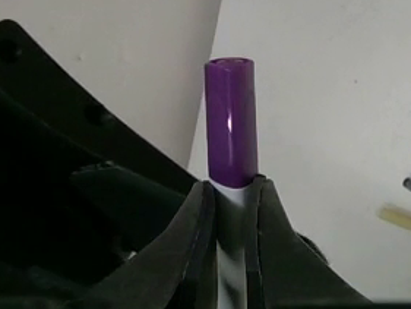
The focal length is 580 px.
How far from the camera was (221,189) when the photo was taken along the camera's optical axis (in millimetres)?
132

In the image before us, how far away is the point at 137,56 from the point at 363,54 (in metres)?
0.360

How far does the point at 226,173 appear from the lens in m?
0.131

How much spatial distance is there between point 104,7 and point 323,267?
729mm

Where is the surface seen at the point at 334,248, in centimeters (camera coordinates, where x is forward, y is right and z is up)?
(58.2, 13.0, -9.4)

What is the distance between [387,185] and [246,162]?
425 mm

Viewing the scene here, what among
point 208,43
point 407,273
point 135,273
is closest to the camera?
point 135,273

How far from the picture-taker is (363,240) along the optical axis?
1.798 feet

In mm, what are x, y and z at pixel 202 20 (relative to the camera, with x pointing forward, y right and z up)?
(836, -4, 194)

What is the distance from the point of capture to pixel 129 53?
0.804 metres

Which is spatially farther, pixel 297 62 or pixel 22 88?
pixel 297 62

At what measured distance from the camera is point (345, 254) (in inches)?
22.34

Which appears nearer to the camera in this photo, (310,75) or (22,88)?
(22,88)

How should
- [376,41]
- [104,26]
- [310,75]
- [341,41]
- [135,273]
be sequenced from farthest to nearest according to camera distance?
[104,26]
[310,75]
[341,41]
[376,41]
[135,273]

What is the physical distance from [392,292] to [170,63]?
464 millimetres

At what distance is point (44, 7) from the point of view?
737 mm

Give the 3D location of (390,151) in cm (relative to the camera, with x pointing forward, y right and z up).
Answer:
(52.3, 17.0, 0.3)

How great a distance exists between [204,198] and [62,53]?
2.223ft

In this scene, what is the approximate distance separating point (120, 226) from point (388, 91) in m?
0.398

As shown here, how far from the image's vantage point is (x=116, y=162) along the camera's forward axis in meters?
0.169

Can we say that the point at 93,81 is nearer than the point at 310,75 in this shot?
No

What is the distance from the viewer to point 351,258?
22.08 inches

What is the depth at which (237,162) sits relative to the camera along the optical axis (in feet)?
0.426
